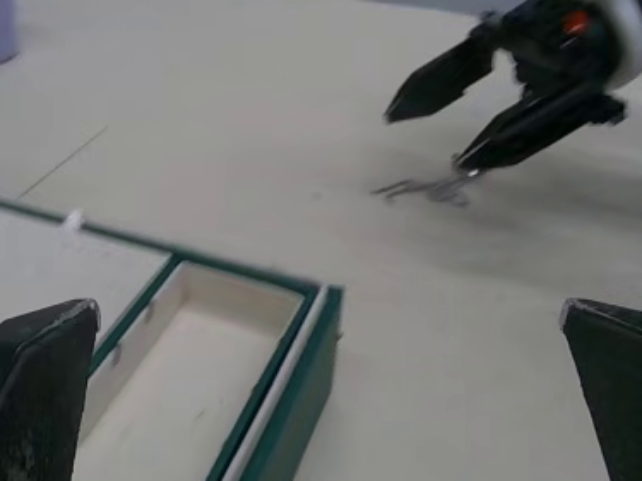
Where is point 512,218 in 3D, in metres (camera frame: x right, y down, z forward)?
(0.112, -0.013, 0.407)

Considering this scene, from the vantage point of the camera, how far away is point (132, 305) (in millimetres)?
235

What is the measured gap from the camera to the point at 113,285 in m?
0.243

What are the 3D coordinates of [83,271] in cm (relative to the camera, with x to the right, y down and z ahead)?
(-9.0, 1.2, 24.7)

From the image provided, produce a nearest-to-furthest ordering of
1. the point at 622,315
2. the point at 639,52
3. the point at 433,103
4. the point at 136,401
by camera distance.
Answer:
the point at 622,315 → the point at 136,401 → the point at 639,52 → the point at 433,103

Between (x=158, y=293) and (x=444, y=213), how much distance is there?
0.214 meters

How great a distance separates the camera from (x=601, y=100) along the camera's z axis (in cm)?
34.4

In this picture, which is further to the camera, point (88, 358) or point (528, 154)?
point (528, 154)

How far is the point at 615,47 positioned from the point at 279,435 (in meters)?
0.247

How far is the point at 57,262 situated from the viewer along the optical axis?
24.9 cm

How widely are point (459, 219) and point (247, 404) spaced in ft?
0.743

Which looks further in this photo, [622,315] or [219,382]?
[219,382]

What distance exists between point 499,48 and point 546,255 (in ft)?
0.379

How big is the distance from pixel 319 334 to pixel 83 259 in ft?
0.312

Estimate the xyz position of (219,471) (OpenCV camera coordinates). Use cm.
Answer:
(-2.9, 6.7, 19.1)

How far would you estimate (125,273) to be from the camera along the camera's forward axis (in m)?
0.248

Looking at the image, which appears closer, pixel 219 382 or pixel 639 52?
pixel 219 382

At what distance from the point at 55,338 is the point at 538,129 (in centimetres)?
31.4

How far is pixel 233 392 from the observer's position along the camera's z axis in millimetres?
229

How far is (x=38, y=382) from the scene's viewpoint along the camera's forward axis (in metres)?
0.075

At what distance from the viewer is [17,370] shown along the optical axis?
70 millimetres

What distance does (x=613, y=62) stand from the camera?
1.086 feet

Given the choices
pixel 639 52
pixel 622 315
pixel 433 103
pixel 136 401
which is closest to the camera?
pixel 622 315
